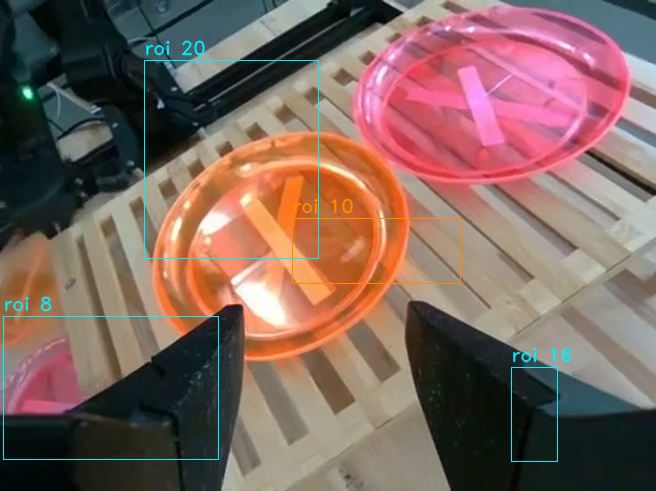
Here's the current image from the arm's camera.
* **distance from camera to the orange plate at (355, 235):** 26 cm.
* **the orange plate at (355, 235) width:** 14 cm.
